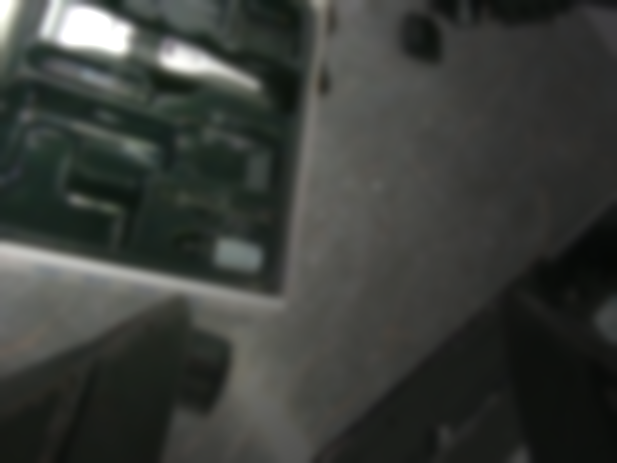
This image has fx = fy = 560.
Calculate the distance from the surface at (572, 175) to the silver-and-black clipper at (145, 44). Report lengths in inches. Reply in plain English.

It comes to 18.9 inches.

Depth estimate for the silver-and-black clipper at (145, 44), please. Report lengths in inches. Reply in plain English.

It's roughly 15.8 inches from the lens.

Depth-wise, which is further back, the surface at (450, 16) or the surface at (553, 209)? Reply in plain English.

Looks like the surface at (553, 209).

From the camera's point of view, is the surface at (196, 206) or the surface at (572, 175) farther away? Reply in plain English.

That's the surface at (572, 175).

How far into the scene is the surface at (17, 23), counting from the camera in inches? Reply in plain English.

That's 14.4 inches.

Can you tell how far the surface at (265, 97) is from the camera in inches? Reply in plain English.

The surface at (265, 97) sits about 17.2 inches away.

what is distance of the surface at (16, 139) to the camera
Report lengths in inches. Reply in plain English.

Somewhere near 15.0 inches.

